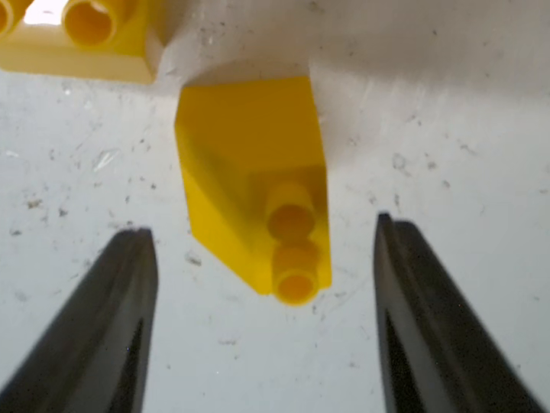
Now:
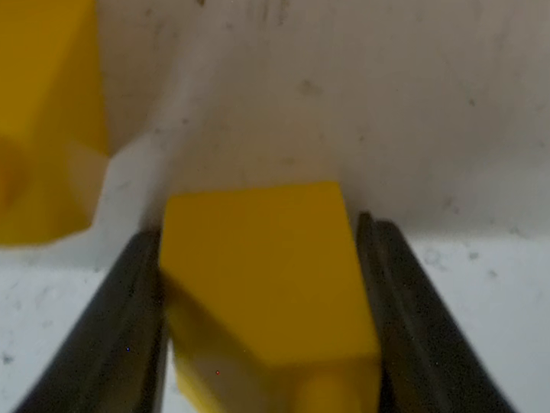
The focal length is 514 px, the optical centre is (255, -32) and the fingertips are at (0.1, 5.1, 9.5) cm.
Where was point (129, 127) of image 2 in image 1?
[182, 23]
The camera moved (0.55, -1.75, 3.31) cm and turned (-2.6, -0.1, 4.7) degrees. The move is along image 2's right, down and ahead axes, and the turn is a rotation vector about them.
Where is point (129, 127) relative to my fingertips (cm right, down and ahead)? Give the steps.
Same point in image 1: (182, 23)
Lens distortion: small
With the camera's turn undone = (182, 23) rotated by (2.6, 0.1, -4.7) degrees = (187, 5)
Shift in y = 5 - 127 = -122 px
Pixels from centre = 5 - (-32) = 37 px
Depth = (focal length * move down - pixels from centre * move ahead) / shift = (514 * (-1.75) - 37 * 3.31) / (-122) = (-899.5 - 122.47) / (-122) = -1021.97 / (-122) = 8.4 cm
Right of the camera ~ -2.1 cm
Down from the camera ~ 2.4 cm
From the fingertips = (right, down, depth) - fingertips = (-2.1, 2.4, 8.4) - (0.1, 5.1, 9.5) = (-2.2, -2.7, -1.1) cm
Would closing now pinch that exact spot? no
